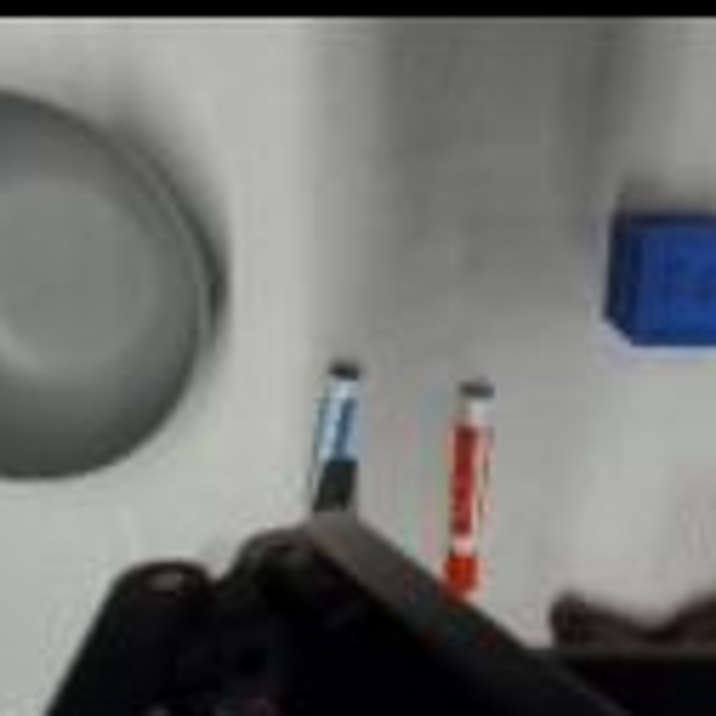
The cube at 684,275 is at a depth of 29.5 cm.
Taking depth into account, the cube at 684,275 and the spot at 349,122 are 17.3 cm apart.
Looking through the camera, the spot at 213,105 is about 34.3 cm away.
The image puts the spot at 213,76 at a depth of 34.0 cm.
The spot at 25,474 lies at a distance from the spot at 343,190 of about 21.1 cm.
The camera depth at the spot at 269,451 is 38.5 cm.
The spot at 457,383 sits 36.7 cm from the camera.
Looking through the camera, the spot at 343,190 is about 34.7 cm away.
